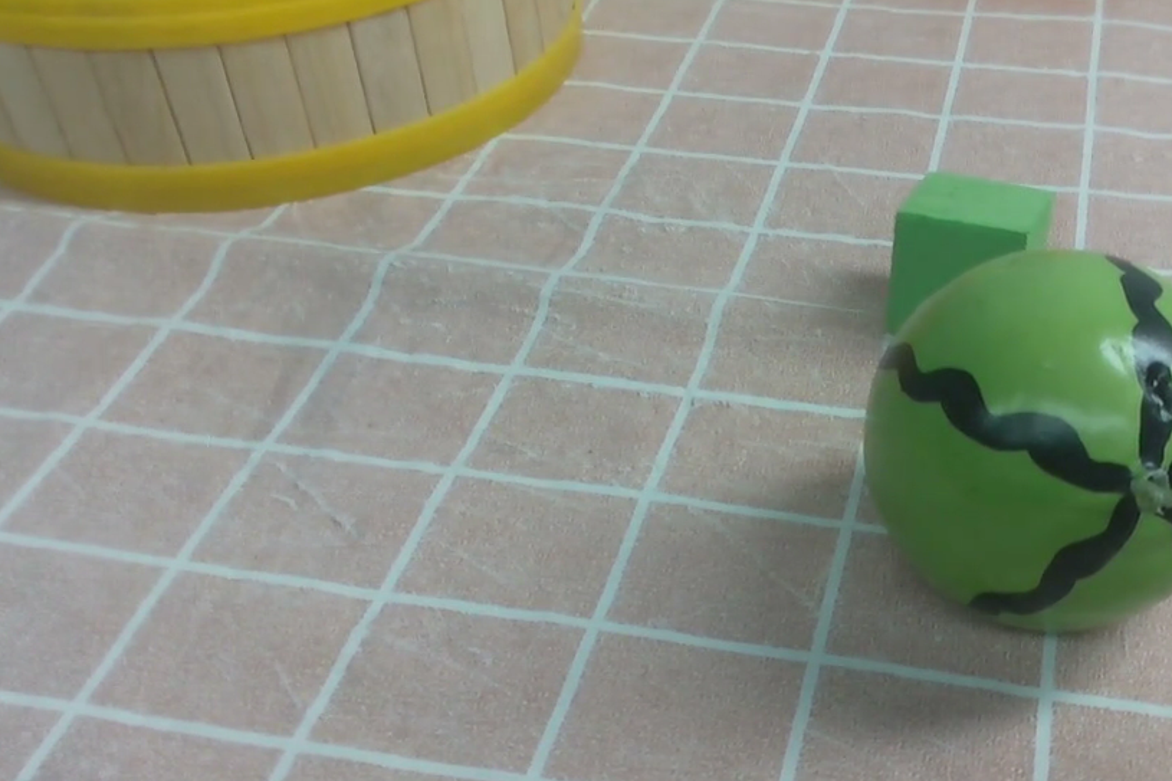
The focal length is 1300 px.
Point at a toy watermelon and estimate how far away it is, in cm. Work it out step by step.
Position in the image: (1061, 430)
Edges: (977, 607), (1141, 270)
Apparent span = sqrt((1141 - 977)**2 + (607 - 270)**2) = 375 px
Actual span ~ 7.1 cm
Depth = focal length * actual span / apparent span = 1300 * 7.1 / 375 = 24.6 cm
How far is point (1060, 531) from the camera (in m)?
0.235
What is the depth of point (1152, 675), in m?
0.268
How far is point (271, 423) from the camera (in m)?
0.335
